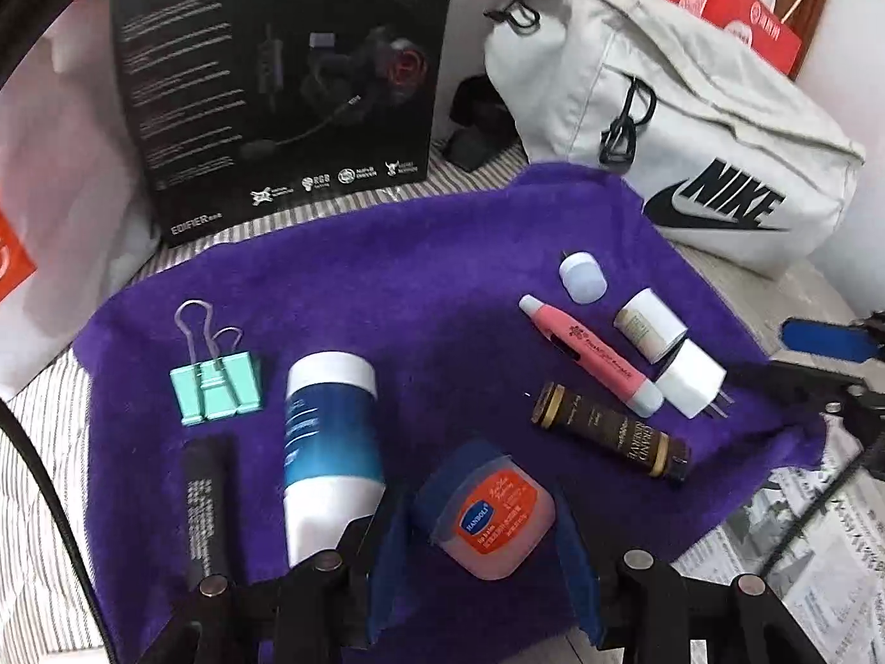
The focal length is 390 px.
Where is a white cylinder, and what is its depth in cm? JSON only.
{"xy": [651, 326], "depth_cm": 18.7}
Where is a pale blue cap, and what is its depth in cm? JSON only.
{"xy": [582, 278], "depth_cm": 20.8}
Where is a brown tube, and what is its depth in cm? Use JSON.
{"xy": [609, 434], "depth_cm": 16.6}
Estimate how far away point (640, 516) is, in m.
0.158
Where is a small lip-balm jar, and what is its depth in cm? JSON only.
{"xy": [491, 514], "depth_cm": 10.3}
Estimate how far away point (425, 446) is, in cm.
16.1
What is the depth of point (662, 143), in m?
0.208
